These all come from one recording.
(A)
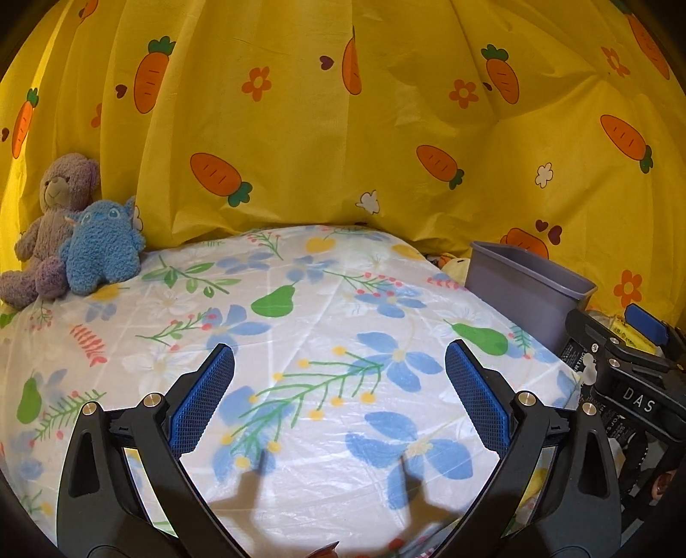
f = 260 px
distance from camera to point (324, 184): 53.4 cm
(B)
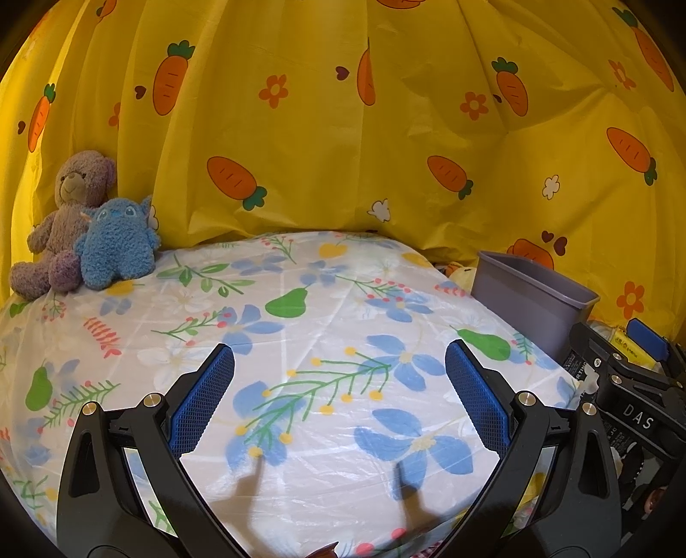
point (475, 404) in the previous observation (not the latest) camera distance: 7.7 cm
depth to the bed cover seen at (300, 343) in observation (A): 28.7 cm
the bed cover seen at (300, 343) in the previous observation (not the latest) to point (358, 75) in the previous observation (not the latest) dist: 49.8 cm
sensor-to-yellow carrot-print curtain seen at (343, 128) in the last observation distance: 46.9 cm
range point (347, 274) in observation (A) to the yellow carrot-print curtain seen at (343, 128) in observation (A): 28.2 cm
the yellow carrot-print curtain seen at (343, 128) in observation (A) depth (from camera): 45.5 cm
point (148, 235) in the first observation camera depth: 43.4 cm
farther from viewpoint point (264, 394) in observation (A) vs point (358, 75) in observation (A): Point (358, 75) in observation (A)
